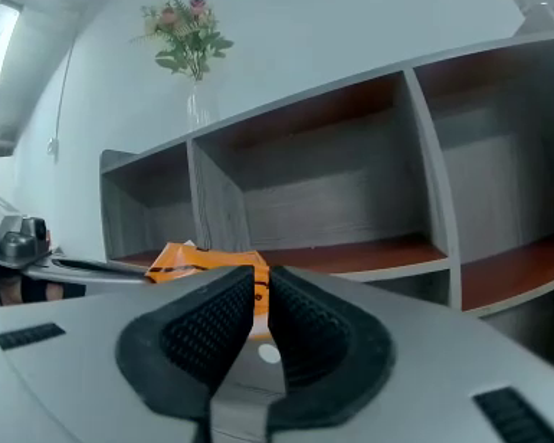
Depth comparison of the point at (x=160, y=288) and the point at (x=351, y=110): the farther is the point at (x=351, y=110).
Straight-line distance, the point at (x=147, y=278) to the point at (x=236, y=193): 25.2 centimetres.
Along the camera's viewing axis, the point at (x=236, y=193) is 40.7 centimetres out.
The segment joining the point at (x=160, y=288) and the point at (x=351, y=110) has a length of 32.0 centimetres.
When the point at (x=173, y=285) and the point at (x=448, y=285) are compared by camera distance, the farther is the point at (x=448, y=285).
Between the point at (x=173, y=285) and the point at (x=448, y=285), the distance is 26.7 centimetres.
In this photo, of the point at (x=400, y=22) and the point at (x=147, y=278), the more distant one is the point at (x=400, y=22).
